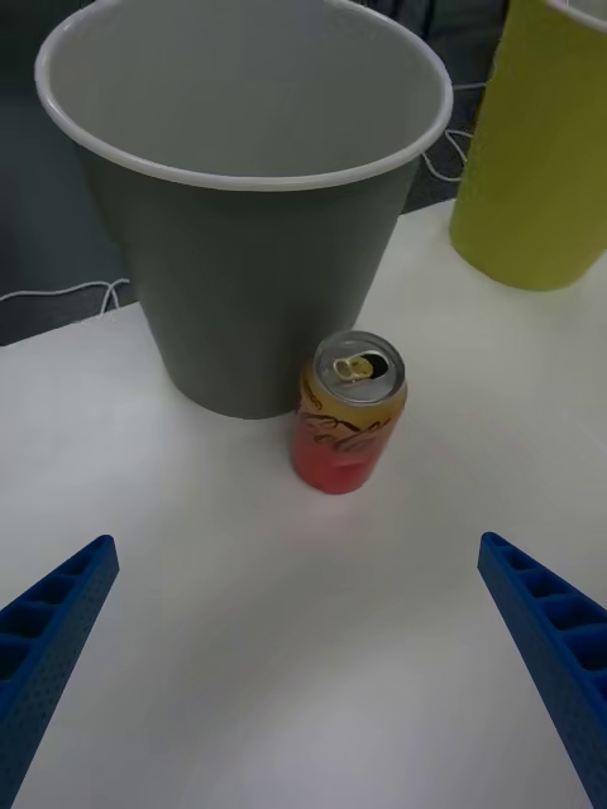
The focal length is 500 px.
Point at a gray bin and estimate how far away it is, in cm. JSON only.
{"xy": [247, 190], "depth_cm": 20.0}
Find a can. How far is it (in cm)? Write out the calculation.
Pixel: (350, 397)
Opposite edges: (300, 390), (390, 433)
Size in pixels = √((390 - 300)² + (433 - 390)²) = 100 px
Actual size ≈ 6.0 cm
Depth = focal length · actual size / size in pixels = 500 · 6.0 / 100 = 30.0 cm
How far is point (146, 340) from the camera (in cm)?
43.4
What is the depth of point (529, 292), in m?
0.514
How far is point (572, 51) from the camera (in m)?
0.334
